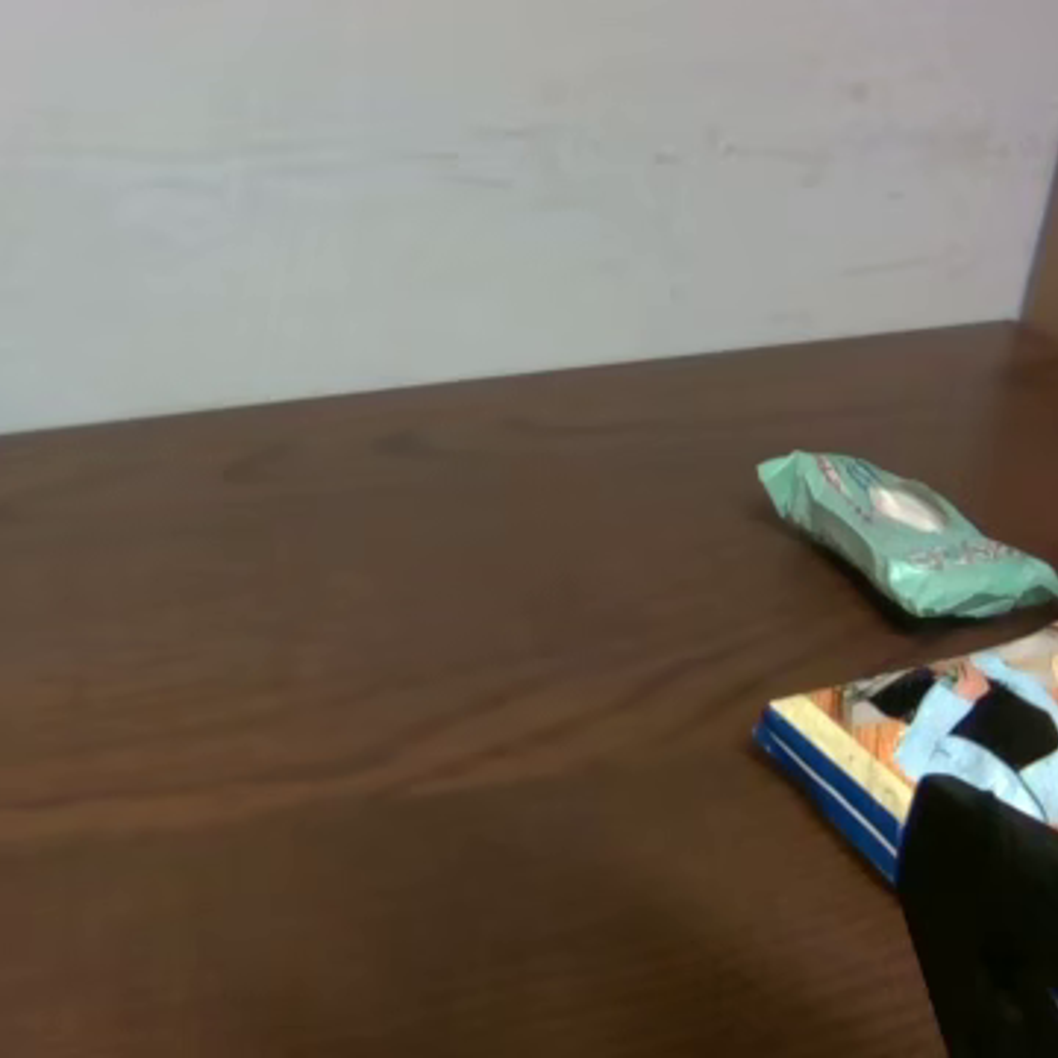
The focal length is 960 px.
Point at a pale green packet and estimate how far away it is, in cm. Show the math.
Pixel: (871, 512)
Edges: (777, 459), (1010, 608)
Span in the image = √((1010 − 777)² + (608 − 459)²) = 277 px
Actual span ≈ 11.1 cm
Depth = focal length × actual span / span in the image = 960 × 11.1 / 277 = 38.5 cm
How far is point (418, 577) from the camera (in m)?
0.43
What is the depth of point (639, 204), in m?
0.58
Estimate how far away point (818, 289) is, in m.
0.63
